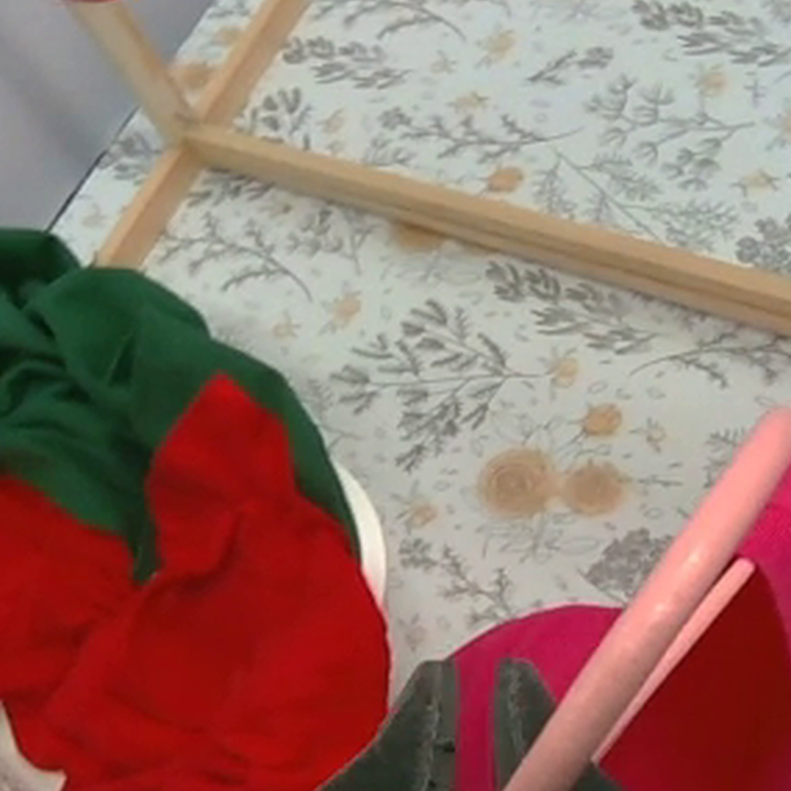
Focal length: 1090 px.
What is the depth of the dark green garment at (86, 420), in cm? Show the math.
Actual size ≈ 11.8 cm
Edges: (62, 507), (129, 272)
Apparent size = √((129 − 62)² + (507 − 272)²) = 244 px
Depth = focal length × actual size / apparent size = 1090 × 11.8 / 244 = 52.7 cm
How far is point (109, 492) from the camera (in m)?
0.529
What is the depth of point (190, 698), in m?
0.510
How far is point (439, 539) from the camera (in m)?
0.567
